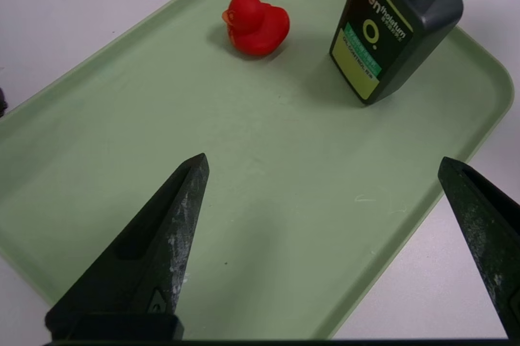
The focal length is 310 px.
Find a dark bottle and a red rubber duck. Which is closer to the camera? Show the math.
Dark bottle: at (392, 30), depth ≈ 19.1 cm
Red rubber duck: at (257, 20), depth ≈ 23.3 cm
Compare the depths: 19.1 < 23.3
Closer to the camera: dark bottle
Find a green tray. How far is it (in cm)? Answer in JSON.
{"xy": [323, 192], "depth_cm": 24.3}
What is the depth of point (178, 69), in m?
0.251
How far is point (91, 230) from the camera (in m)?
0.215
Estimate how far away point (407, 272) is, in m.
0.239
